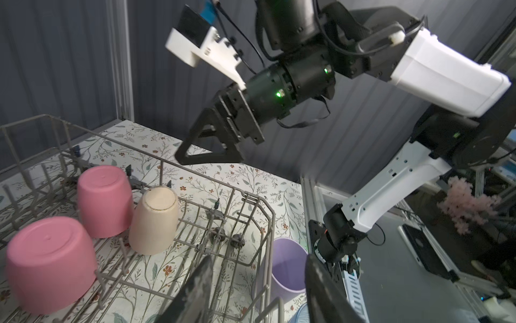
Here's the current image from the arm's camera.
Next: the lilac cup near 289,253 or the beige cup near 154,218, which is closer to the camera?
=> Looks like the beige cup.
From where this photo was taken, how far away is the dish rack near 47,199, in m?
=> It's roughly 0.376 m from the lens.
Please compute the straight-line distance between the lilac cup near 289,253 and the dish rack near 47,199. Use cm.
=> Estimated: 51.0 cm.
